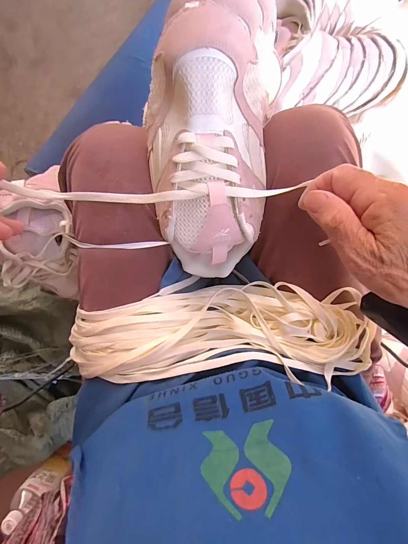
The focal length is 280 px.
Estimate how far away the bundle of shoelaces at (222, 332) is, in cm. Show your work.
Edge pixels: (73, 326), (374, 338)
Real size ≈ 32.1 cm
Size in the image = √((374 − 73)² + (338 − 326)²) = 301 px
Distance from the camera = focal length × real size / size in the image = 280 × 32.1 / 301 = 29.9 cm
